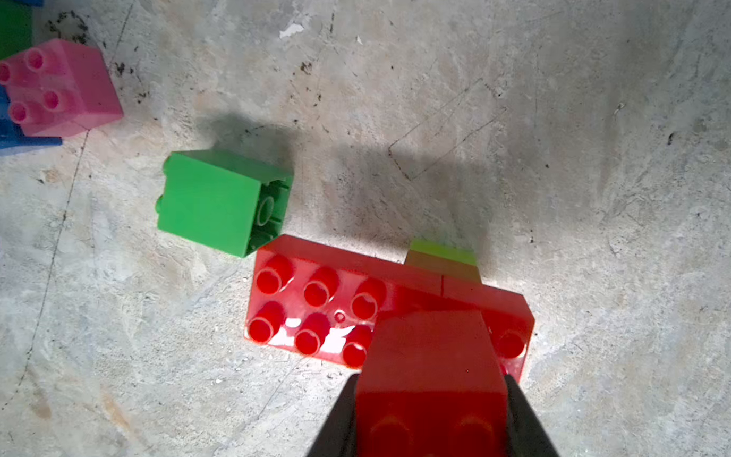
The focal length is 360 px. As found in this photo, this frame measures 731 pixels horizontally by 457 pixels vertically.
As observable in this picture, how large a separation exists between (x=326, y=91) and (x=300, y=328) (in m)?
0.100

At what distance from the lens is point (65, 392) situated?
0.232m

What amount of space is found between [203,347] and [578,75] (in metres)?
0.225

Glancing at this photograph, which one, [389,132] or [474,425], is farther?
[389,132]

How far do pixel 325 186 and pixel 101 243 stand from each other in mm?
120

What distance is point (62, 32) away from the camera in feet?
0.617

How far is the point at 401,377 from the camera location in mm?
81

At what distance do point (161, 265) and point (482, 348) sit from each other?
174 millimetres

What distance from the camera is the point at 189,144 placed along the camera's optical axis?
0.615 feet

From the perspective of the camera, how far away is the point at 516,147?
0.156m

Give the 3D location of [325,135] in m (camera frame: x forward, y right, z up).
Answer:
(0.173, -0.018, 0.042)

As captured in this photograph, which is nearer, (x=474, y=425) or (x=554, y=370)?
(x=474, y=425)

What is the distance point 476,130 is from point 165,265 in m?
0.169

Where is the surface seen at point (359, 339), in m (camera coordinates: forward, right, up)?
(0.124, -0.001, -0.034)

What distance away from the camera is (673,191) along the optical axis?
0.479ft

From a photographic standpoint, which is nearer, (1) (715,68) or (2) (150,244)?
(1) (715,68)

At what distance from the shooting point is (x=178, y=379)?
0.712ft

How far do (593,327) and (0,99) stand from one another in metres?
0.286

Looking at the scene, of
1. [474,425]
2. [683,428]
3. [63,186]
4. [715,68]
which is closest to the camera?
[474,425]

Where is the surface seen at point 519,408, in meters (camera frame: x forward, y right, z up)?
(0.079, 0.035, -0.037)

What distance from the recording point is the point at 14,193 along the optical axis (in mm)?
211

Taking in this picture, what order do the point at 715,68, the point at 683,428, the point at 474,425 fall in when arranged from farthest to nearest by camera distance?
the point at 683,428 → the point at 715,68 → the point at 474,425

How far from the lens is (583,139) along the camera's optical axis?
149 millimetres
